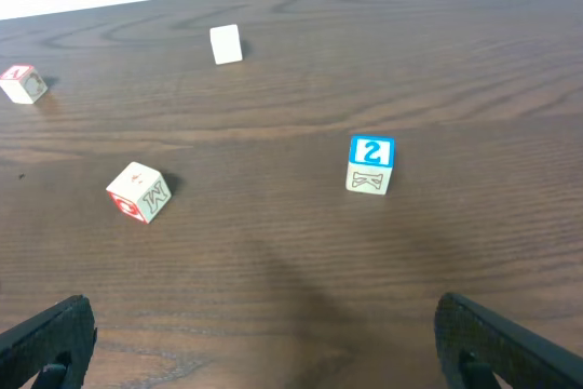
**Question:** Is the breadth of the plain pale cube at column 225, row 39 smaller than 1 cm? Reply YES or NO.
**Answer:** NO

